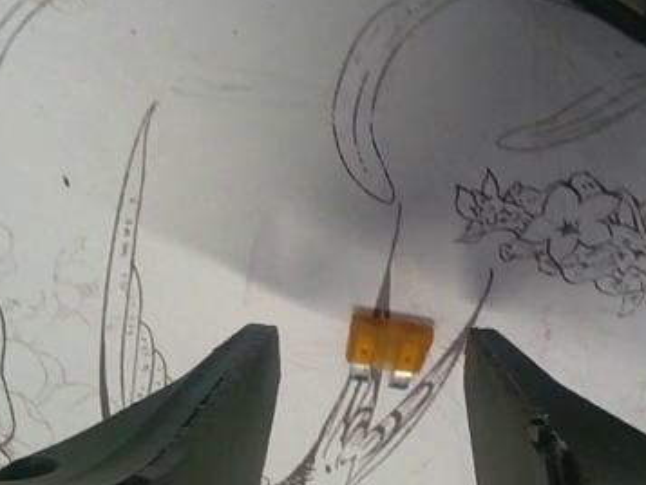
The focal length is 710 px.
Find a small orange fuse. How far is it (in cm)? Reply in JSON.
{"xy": [386, 342], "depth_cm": 16.5}
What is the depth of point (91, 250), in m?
0.157
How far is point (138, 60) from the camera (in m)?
0.135
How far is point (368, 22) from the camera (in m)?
0.131
